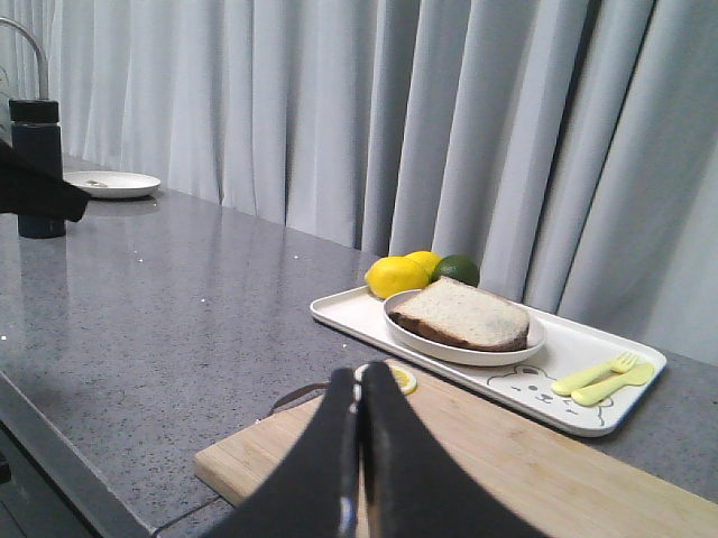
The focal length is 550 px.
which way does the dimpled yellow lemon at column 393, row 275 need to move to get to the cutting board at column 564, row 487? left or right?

right

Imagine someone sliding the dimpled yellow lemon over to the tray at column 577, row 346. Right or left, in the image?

right

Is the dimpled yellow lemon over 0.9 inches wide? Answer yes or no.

yes

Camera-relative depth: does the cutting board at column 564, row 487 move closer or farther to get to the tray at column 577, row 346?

farther

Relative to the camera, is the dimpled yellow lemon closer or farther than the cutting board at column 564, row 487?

farther

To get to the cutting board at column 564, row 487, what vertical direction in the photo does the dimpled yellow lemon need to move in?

down

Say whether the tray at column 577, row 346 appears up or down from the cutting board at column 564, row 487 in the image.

up

